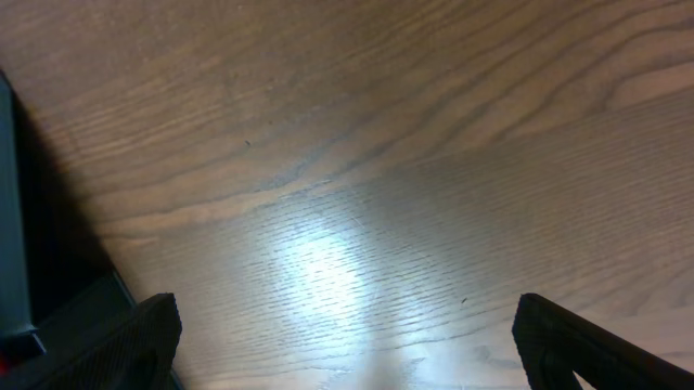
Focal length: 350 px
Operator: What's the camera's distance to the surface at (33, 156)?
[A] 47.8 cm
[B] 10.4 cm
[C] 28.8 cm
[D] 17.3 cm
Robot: [C] 28.8 cm
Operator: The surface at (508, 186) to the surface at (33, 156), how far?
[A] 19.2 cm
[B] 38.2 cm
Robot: [B] 38.2 cm
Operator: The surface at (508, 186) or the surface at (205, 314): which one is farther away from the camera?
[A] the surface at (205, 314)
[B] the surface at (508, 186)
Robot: [A] the surface at (205, 314)
